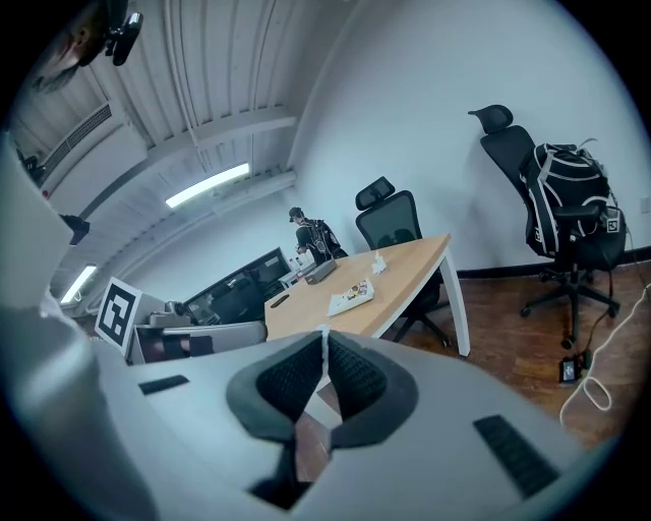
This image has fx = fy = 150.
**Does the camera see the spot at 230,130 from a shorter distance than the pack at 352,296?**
No

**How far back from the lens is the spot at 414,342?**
Close to 97.2 cm.

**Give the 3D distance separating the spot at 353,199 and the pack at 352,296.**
181.5 cm or so.

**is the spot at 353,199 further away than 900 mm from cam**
Yes

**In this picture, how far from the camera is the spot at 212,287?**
It's roughly 267.5 cm from the lens.

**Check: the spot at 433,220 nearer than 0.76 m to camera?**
No

